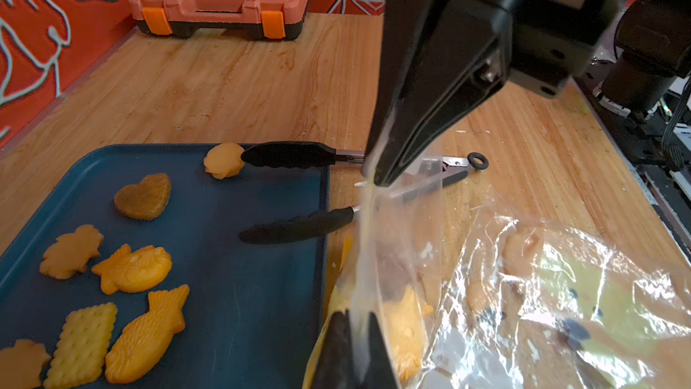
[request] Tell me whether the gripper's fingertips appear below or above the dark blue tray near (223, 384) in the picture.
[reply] Above.
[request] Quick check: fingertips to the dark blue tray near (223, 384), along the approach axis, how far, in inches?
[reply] 2.4 in.
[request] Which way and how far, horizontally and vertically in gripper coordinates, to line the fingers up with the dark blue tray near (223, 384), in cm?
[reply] Left 9.2 cm and down 14.2 cm.
